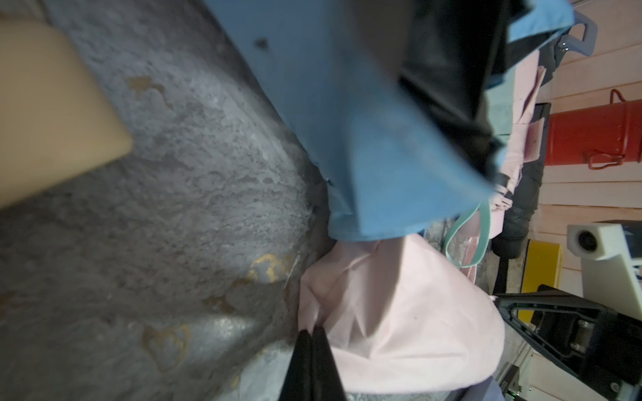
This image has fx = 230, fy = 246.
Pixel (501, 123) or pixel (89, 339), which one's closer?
Pixel (89, 339)
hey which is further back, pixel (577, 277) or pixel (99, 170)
Pixel (577, 277)
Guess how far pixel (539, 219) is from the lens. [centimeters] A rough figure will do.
Approximately 52 cm
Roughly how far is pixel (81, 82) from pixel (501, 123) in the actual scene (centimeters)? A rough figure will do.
Approximately 19 cm
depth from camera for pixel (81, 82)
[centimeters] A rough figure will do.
Approximately 4 cm
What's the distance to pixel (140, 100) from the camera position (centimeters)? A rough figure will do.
Approximately 6 cm
